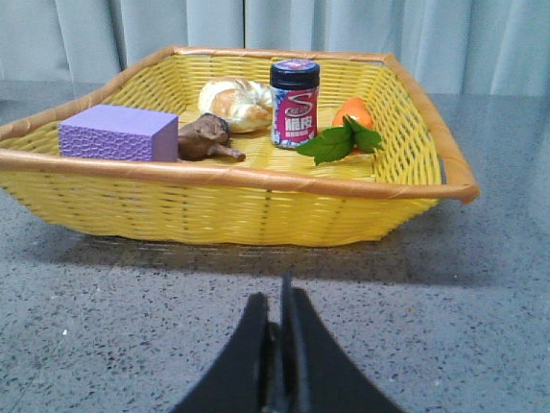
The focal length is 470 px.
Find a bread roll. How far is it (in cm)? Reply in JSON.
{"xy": [235, 105], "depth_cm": 48.0}
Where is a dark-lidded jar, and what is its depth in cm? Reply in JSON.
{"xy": [296, 90], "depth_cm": 44.1}
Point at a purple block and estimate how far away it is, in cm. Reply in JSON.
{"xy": [120, 132], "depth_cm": 29.7}
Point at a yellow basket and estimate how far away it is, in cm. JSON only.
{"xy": [216, 204], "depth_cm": 26.1}
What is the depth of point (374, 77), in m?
0.573
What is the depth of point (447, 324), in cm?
24.9
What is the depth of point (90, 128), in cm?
29.8
